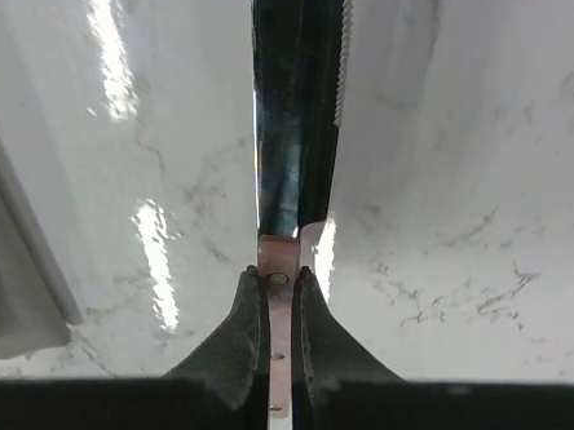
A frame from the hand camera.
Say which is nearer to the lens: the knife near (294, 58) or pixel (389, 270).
The knife near (294, 58), I think.
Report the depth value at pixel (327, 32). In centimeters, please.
I'd estimate 10.0 centimeters.
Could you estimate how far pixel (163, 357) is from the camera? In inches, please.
Somewhere near 8.0 inches.
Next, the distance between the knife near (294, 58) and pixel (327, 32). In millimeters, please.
Roughly 8 millimeters in a straight line.
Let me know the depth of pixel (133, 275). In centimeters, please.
Maybe 17.1 centimeters.
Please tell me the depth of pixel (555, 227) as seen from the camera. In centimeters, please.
That's 14.1 centimeters.
